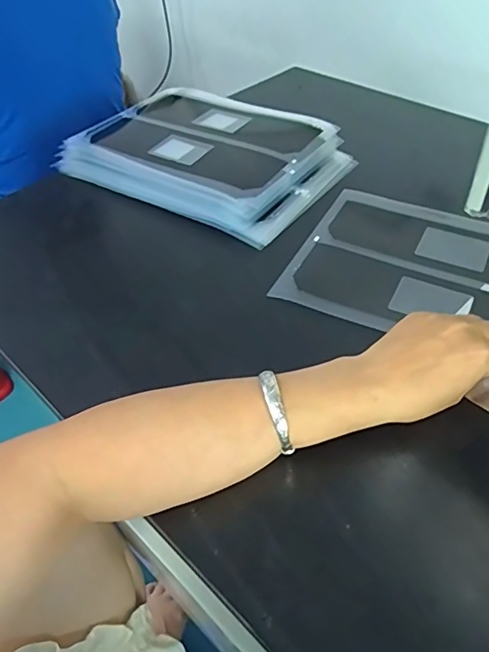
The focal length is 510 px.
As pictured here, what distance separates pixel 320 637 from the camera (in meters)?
0.288

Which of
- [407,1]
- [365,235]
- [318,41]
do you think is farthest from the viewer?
[318,41]

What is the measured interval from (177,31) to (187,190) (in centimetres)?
115.6

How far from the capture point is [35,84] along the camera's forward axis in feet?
2.677

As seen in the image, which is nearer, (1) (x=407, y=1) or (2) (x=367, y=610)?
(2) (x=367, y=610)

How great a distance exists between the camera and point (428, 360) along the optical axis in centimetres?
35.5

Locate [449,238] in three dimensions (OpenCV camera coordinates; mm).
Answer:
(217, -93, 536)

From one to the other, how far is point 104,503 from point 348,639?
0.162 meters

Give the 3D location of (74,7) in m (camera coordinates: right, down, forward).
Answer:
(-0.258, -0.484, 0.769)

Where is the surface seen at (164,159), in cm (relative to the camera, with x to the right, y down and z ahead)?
(-9.4, -19.6, 59.6)

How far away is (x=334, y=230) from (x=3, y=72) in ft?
1.956

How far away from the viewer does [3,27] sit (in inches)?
28.64

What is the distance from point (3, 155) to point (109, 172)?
0.328 meters

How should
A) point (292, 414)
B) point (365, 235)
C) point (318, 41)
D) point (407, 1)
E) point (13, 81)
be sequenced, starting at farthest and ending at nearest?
1. point (318, 41)
2. point (407, 1)
3. point (13, 81)
4. point (365, 235)
5. point (292, 414)

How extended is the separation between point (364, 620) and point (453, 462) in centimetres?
13.9

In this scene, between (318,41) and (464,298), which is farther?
(318,41)

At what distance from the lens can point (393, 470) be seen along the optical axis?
37.3cm

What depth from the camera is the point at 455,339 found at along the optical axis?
0.357m

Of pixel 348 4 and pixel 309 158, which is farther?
pixel 348 4

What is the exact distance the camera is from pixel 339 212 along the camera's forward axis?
0.576 metres

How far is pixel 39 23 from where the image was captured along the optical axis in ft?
2.448

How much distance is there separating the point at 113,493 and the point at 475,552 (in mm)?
245

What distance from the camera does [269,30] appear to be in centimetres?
149.8
